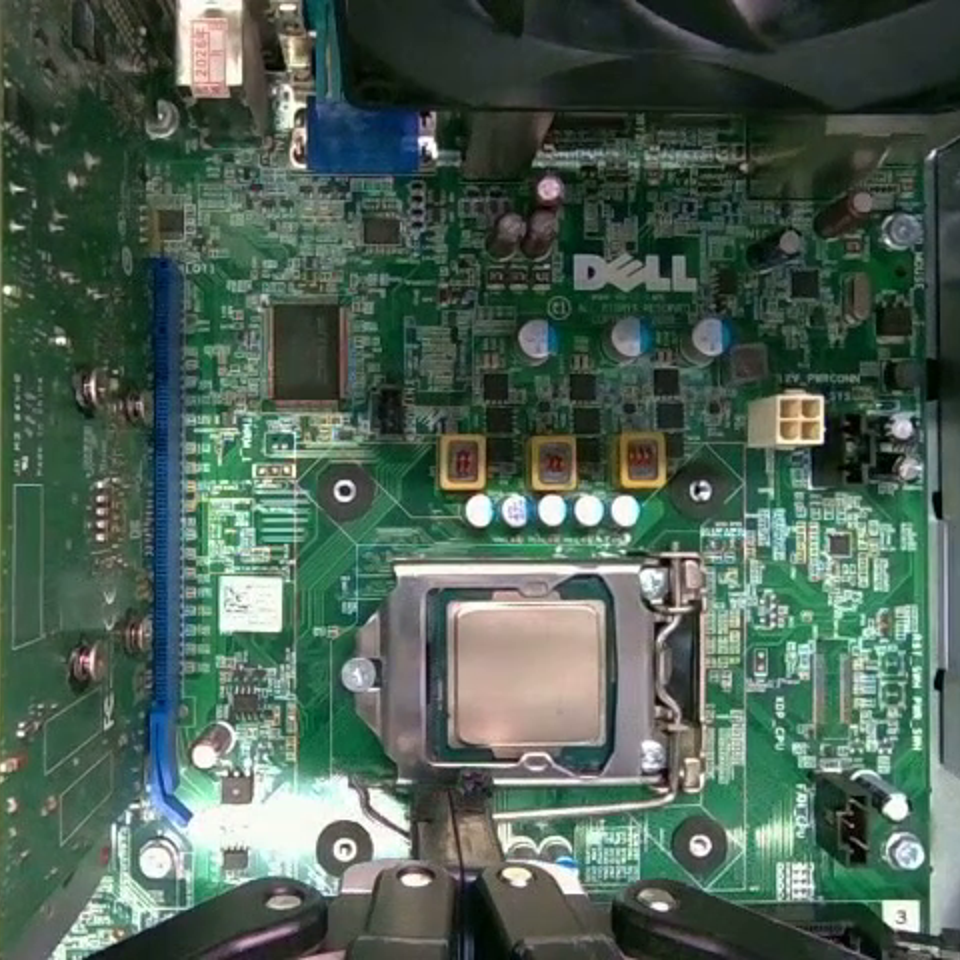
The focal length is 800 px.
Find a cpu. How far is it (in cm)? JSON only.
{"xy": [529, 675], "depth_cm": 16.1}
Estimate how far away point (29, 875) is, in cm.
10.2
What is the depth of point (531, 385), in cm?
16.8
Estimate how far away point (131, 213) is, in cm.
14.1
